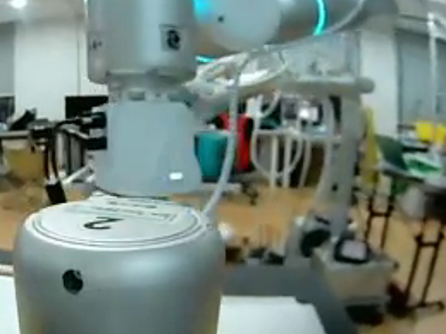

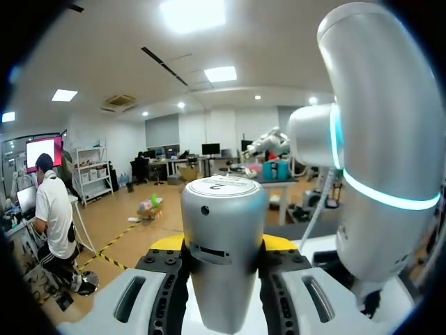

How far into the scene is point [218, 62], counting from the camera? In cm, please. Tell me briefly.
210.4 centimetres, roughly.
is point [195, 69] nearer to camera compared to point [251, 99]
Yes
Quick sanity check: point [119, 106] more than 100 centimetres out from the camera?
Yes
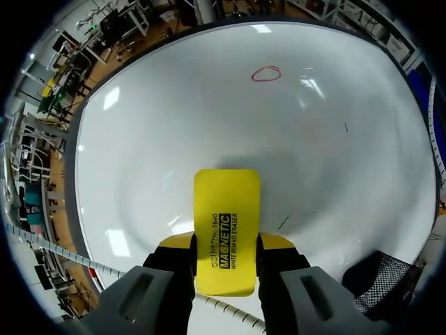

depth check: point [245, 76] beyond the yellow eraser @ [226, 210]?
Yes
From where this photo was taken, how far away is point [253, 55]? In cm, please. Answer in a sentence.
The camera is 15.0 centimetres from point [253, 55].
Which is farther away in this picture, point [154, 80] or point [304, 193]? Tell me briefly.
Looks like point [154, 80].
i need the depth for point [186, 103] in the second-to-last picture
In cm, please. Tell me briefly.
Looks like 407.7 centimetres.
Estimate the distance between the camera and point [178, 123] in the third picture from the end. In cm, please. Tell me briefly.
About 29.9 centimetres.
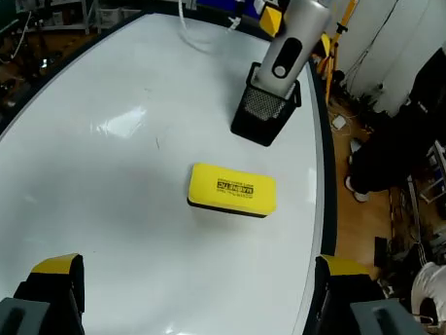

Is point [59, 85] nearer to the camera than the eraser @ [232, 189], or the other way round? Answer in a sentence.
The eraser @ [232, 189] is the nearer one.
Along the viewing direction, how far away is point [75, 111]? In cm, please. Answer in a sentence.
I'd say 27.8 centimetres.
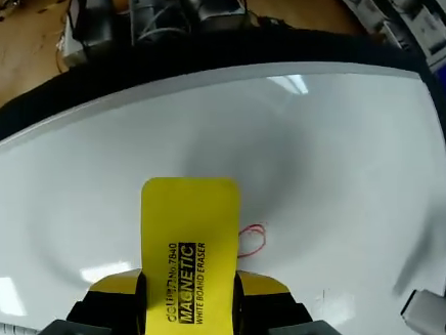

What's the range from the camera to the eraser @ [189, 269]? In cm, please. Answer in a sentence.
The depth is 8.7 centimetres.
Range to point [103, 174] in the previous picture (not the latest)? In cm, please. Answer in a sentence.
The camera is 24.0 centimetres from point [103, 174] in the previous picture (not the latest).
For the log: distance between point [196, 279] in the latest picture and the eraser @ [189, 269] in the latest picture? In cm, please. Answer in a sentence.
It's about 0.6 centimetres.
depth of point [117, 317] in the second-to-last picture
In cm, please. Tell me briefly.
Looks like 15.8 centimetres.
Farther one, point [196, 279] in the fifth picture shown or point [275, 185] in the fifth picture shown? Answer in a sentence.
Point [275, 185] in the fifth picture shown is deeper.
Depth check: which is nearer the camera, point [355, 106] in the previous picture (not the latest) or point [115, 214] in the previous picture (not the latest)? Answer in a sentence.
It looks like point [115, 214] in the previous picture (not the latest) is nearer.
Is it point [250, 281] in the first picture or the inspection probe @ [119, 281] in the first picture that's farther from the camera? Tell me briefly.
Looks like point [250, 281] in the first picture.
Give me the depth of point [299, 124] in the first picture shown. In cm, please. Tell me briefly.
About 479.3 centimetres from the camera.
